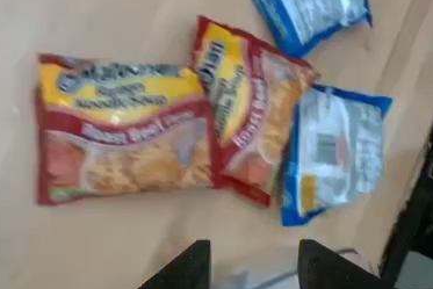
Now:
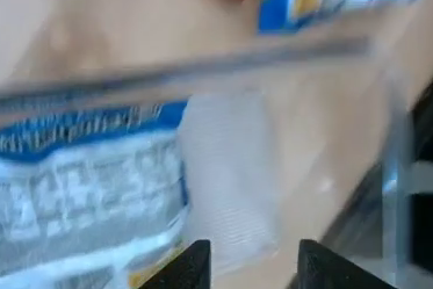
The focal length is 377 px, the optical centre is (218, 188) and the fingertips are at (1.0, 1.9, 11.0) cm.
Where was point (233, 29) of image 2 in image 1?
[265, 223]
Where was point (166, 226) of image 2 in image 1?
out of view
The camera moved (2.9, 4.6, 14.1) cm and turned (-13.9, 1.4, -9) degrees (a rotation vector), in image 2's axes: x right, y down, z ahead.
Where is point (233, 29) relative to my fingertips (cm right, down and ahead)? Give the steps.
Match in image 1: (265, 223)
Lens distortion: small
Without the rotation = (265, 223) rotated by (13.9, -1.4, 9) degrees = (257, 138)
Disparity in y = 138 − 29 = 109 px
Pixels from centre = 138 − 188 = -50 px
Depth = (focal length × move down − pixels from centre × move ahead) / disparity = (377 × 4.6 − (-50) × 14.1) / 109 = (1734.2 − (-705)) / 109 = 2439.2 / 109 = 22.4 cm
Right of the camera = (x − centre x) × depth / focal length = (233 − 218) × 22.4 / 377 = 0.9 cm
Down from the camera = (y − centre y) × depth / focal length = (29 − 188) × 22.4 / 377 = -9.4 cm
From the fingertips = (right, down, depth) − fingertips = (0.9, -9.4, 22.4) − (1.0, 1.9, 11.0) = (-0.1, -11.3, 11.4) cm
Between the fingers? no
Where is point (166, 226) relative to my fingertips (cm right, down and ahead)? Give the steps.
Match in image 1: out of view, so can't triangulate
Depth ≈ 21.3 cm
Right of the camera = (x − centre x) × depth / focal length = (166 − 218) × 21.3 / 377 = -2.9 cm
Down from the camera = (y − centre y) × depth / focal length = (226 − 188) × 21.3 / 377 = 2.1 cm
From the fingertips = (right, down, depth) − fingertips = (-2.9, 2.1, 21.3) − (1.0, 1.9, 11.0) = (-3.9, 0.2, 10.3) cm
Between the fingers? no
